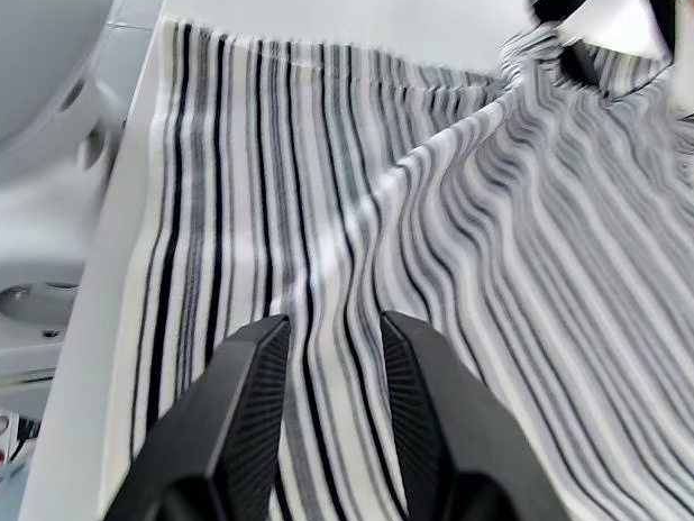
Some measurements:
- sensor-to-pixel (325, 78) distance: 22.7 cm.
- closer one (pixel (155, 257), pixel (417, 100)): Pixel (155, 257).
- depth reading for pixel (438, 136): 21.0 cm.
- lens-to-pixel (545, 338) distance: 18.4 cm.
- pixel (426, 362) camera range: 6.9 cm.
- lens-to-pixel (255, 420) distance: 6.4 cm.
